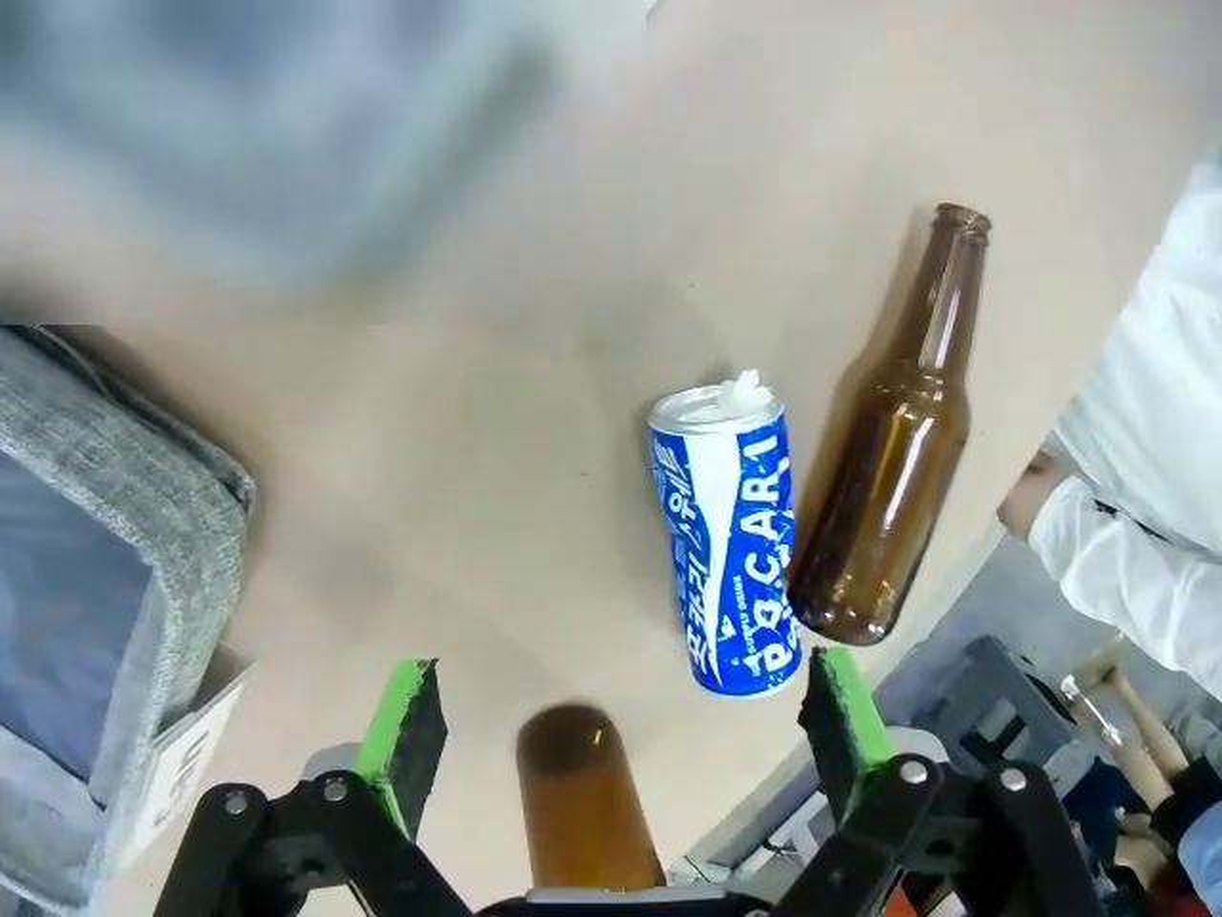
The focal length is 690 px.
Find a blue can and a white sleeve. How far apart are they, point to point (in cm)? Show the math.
Blue can: pixel (718, 444), depth: about 23.8 cm
White sleeve: pixel (1131, 581), depth: about 42.0 cm
Difference across the image: about 37.5 cm
Depth difference = 42.0 - 23.8 = 18.2 cm
Total distance = sqrt(difference across the image^2 + depth difference^2) = sqrt(37.5^2 + 18.2^2) = 41.7 cm
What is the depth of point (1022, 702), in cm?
142.7
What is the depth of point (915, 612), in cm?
35.1
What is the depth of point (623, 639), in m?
0.318
